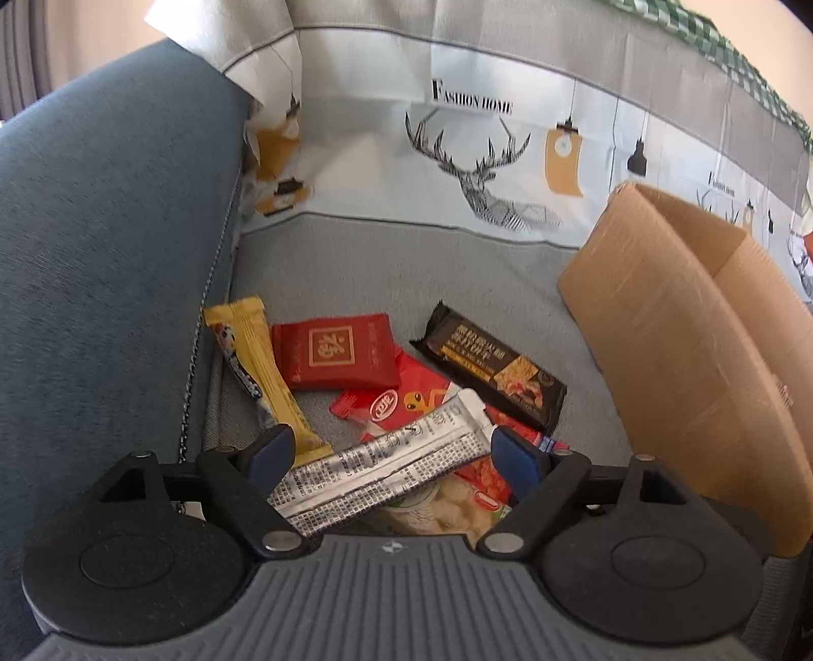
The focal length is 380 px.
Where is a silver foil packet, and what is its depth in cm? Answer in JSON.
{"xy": [386, 458], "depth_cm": 17.1}
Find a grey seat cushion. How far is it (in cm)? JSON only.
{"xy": [386, 265], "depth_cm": 30.8}
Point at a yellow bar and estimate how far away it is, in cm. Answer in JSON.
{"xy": [264, 371], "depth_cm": 20.3}
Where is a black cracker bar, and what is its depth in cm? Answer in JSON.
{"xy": [493, 366], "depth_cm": 24.8}
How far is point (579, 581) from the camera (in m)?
0.05
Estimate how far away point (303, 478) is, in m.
0.16
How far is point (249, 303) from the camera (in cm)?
23.4
